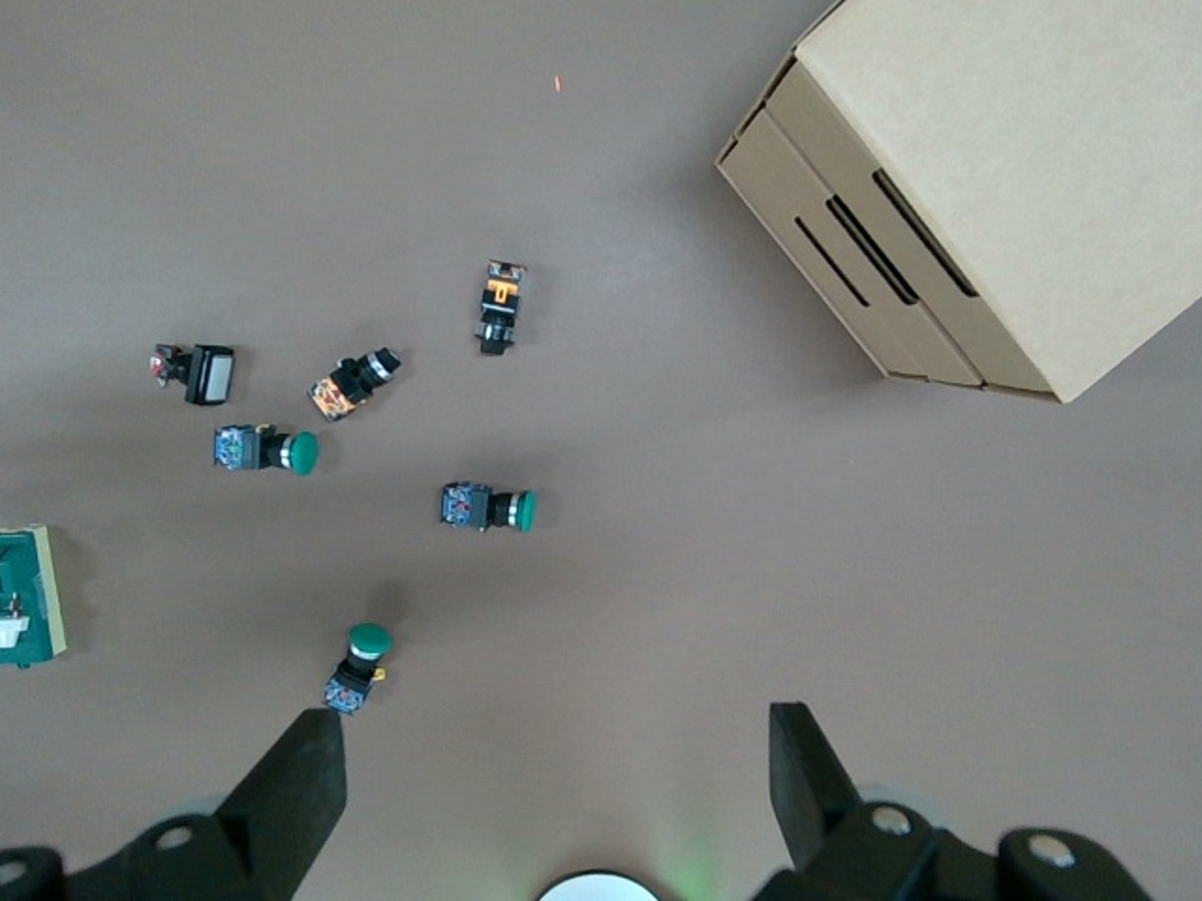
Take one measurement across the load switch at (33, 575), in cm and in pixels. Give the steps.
Physical size ≈ 12.5 cm
Edge pixels: (33, 526), (33, 665)
Apparent size = 665 − 526 = 139 px
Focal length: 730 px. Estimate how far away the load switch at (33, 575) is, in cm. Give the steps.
Depth = focal length × physical size ÷ apparent size = 730 × 12.5 ÷ 139 = 65.6 cm
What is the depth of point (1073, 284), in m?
0.39
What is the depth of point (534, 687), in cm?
69.1
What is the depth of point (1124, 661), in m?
0.70
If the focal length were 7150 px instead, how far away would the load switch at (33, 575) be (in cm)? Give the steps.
Depth = focal length × physical size ÷ apparent size = 7150 × 12.5 ÷ 139 = 643.0 cm
